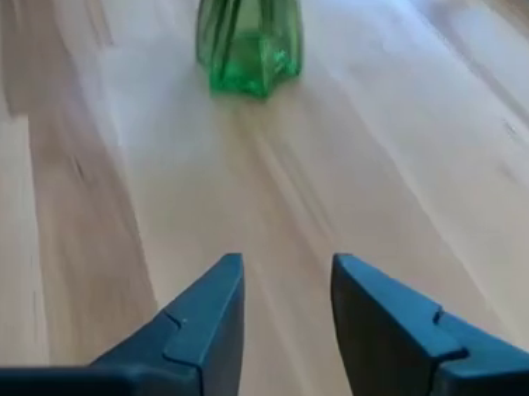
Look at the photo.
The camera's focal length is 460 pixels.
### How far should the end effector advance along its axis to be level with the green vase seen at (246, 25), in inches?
around 6.4 inches

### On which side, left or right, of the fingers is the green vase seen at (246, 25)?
left

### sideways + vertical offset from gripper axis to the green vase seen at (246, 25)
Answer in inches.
left by 0.5 inches, then up by 2.1 inches

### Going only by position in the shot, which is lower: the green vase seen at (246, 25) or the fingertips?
the fingertips

